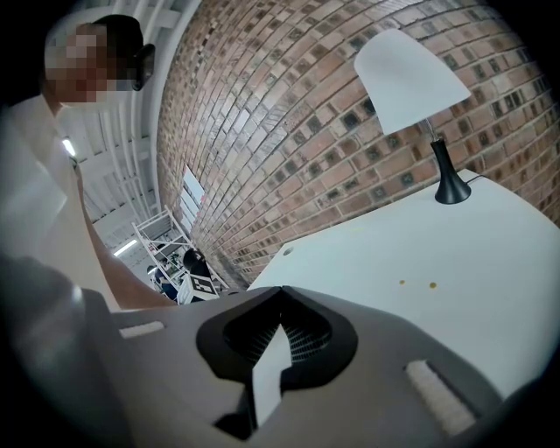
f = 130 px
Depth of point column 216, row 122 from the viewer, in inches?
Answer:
21.4 inches
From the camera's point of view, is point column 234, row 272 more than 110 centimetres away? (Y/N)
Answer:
Y
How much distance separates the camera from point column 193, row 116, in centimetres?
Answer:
59.8 centimetres
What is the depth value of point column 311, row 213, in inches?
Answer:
21.4 inches
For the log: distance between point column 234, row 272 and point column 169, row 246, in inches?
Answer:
48.0 inches
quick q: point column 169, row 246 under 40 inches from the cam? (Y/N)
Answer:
N
